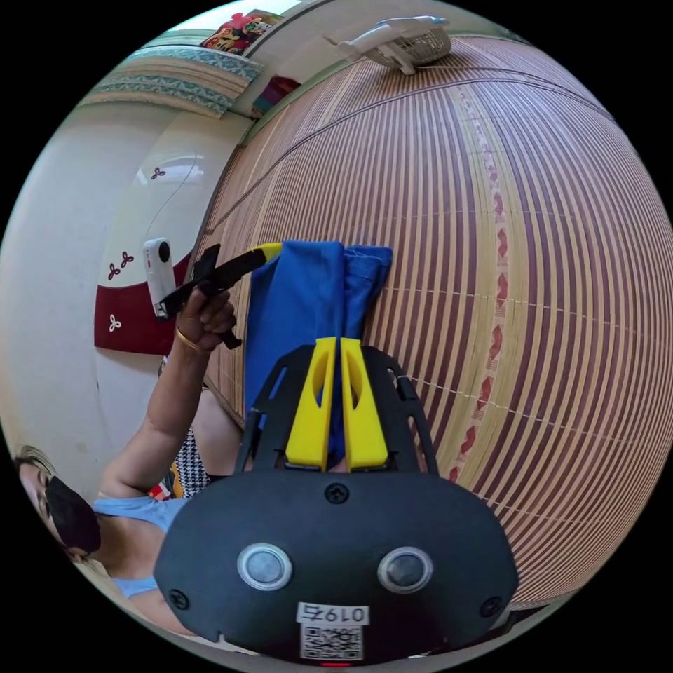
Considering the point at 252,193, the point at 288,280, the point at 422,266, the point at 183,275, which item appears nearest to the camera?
the point at 422,266

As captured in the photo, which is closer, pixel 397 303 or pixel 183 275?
pixel 397 303

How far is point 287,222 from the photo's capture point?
0.381m

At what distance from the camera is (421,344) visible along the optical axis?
19.7 cm

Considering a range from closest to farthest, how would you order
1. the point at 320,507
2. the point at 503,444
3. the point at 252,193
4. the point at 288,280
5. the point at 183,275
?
the point at 320,507, the point at 503,444, the point at 288,280, the point at 252,193, the point at 183,275

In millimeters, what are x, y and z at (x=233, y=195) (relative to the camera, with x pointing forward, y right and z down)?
(827, -590, -835)

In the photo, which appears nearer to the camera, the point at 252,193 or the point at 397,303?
the point at 397,303

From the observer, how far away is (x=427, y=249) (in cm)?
19.3

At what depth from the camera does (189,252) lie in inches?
42.71

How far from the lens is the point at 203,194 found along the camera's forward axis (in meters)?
1.021

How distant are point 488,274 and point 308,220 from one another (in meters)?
0.322

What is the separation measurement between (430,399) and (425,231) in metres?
0.186

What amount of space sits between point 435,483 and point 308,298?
0.763 feet

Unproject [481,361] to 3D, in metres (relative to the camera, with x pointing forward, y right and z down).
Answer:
(0.153, 0.133, 0.016)

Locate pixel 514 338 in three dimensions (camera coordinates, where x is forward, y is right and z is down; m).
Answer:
(0.133, 0.157, -0.005)

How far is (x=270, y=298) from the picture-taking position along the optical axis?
1.015 ft

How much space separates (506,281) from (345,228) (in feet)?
0.757

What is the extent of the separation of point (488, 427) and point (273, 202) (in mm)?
634

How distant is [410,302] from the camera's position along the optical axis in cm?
20.8

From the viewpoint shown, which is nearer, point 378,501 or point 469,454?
point 378,501

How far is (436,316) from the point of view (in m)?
0.187

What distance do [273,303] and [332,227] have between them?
0.523 feet

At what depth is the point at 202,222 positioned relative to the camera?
1.080 meters
